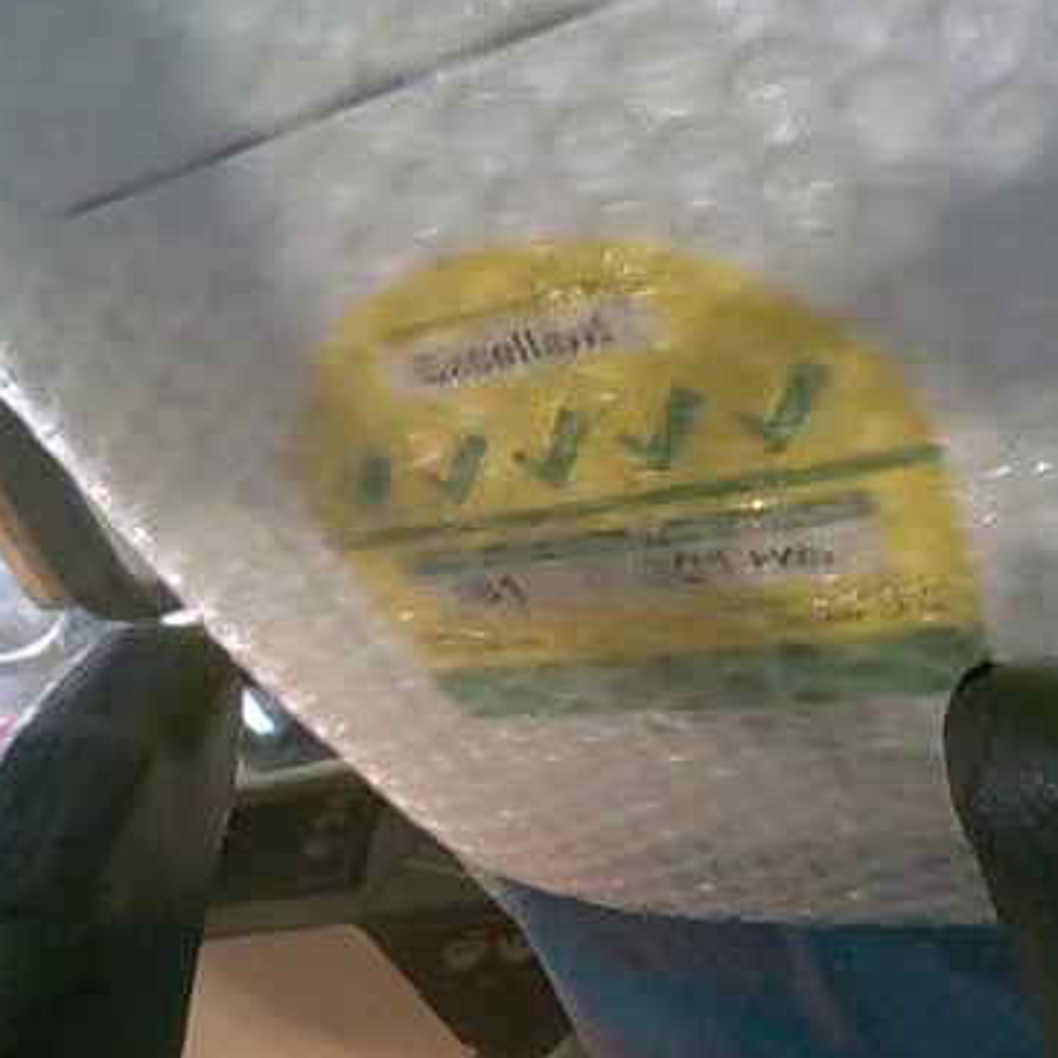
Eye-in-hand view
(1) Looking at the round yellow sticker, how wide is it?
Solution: approx. 0.077 m
